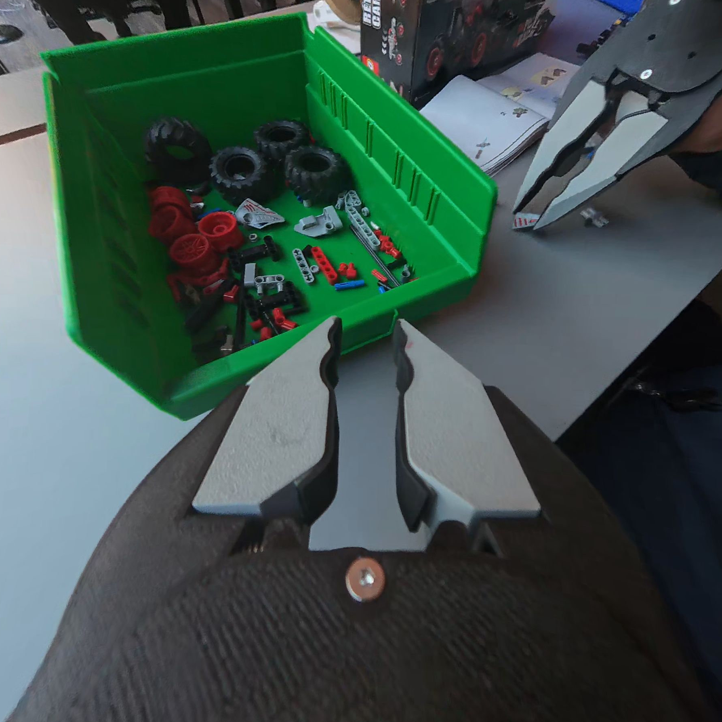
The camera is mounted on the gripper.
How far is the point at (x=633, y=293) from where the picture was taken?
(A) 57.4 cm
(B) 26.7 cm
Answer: (B)
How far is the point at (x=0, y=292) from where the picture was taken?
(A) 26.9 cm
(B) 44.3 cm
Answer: (A)
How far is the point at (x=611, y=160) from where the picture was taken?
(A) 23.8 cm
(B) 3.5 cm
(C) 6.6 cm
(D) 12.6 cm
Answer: (A)
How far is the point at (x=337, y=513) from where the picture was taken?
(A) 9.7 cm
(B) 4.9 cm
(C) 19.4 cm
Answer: (C)
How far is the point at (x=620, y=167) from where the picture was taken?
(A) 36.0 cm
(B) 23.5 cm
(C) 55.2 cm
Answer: (B)
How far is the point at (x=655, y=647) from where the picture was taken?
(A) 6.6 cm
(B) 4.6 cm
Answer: (B)
